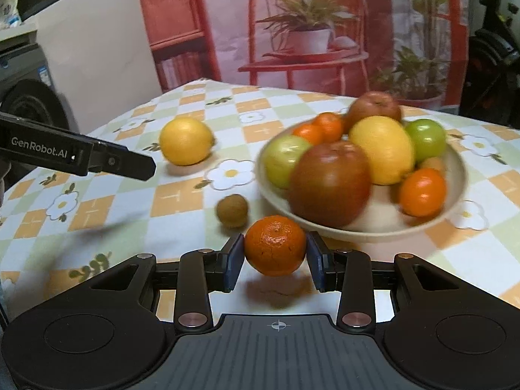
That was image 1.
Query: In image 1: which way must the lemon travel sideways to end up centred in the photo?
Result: left
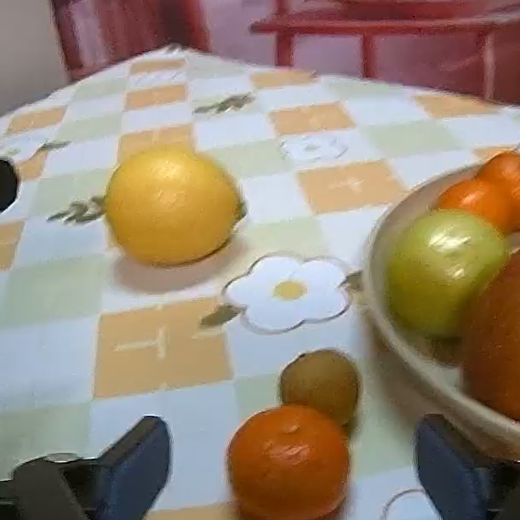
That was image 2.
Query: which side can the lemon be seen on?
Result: left
